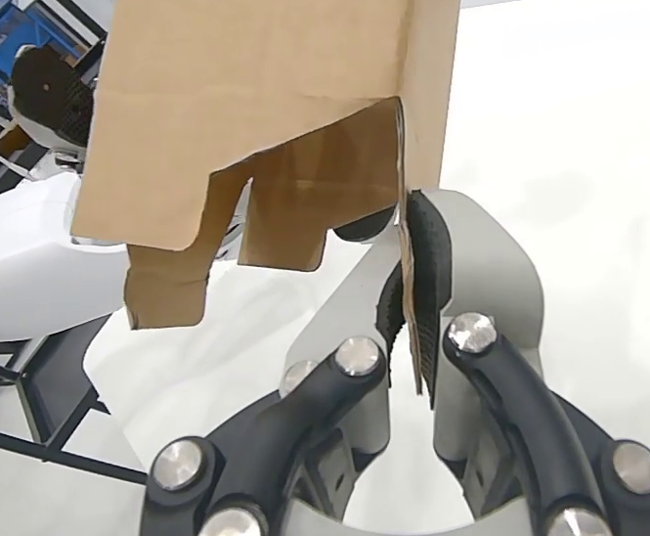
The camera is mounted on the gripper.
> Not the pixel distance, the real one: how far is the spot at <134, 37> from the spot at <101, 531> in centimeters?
Best guess: 153.1 cm.
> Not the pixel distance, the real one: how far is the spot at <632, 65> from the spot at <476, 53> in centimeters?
Best guess: 17.6 cm.
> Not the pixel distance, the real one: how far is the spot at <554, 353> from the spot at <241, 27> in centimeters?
Best guess: 25.5 cm.
